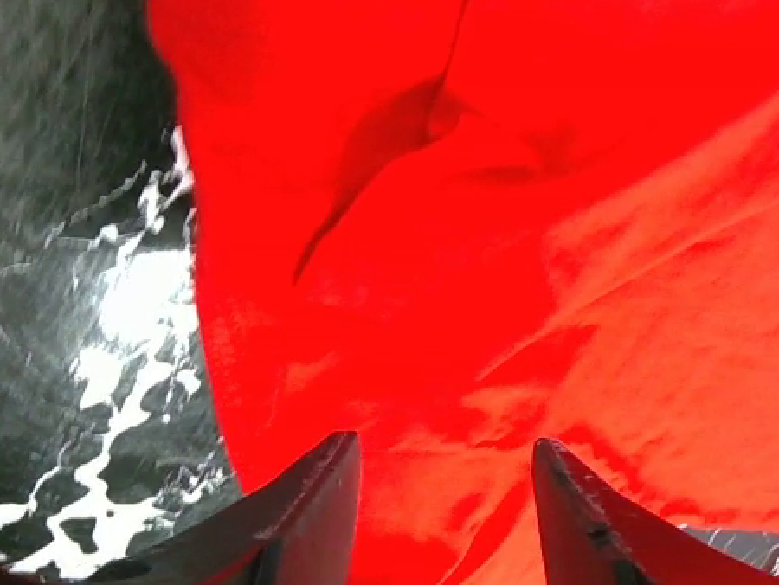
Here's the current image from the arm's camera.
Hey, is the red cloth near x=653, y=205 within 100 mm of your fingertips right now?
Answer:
no
